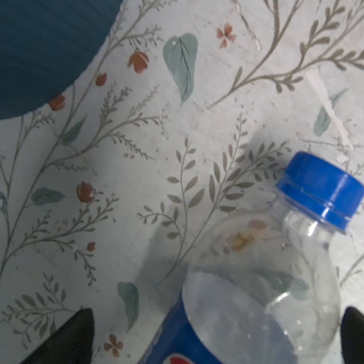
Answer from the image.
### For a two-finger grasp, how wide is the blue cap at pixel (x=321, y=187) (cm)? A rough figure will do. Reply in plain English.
I'd estimate 2 cm.

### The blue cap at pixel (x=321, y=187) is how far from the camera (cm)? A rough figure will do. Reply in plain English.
9 cm or so.

